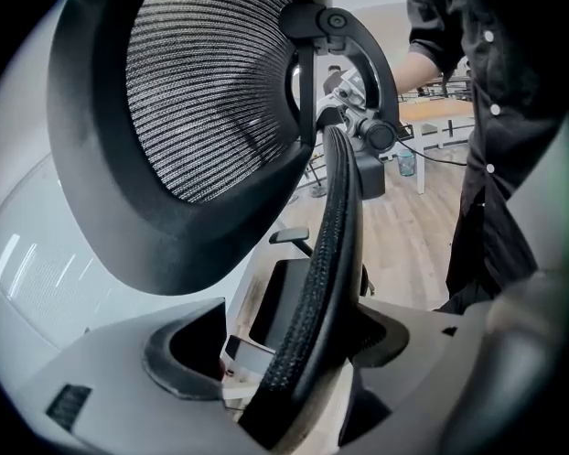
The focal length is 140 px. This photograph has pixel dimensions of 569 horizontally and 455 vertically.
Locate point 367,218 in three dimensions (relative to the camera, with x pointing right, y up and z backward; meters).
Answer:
(0.777, 0.088, -1.180)

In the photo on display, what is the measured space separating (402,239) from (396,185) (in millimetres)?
725

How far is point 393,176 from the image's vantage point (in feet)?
4.339

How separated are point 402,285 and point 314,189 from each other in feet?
5.411

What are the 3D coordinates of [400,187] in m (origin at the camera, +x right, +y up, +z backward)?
(1.218, 0.430, -1.172)

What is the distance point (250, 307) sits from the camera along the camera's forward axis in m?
1.224

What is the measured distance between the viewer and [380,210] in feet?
3.792

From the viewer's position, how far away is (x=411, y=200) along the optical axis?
1009 millimetres

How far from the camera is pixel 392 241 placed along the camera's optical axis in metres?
0.898

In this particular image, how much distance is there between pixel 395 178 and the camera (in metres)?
1.293

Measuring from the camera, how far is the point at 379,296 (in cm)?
71.9

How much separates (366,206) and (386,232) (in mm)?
390

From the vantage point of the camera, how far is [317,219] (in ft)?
5.068

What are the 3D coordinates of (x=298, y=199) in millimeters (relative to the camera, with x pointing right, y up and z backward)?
(220, 443, -2112)

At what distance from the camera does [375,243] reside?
3.189ft
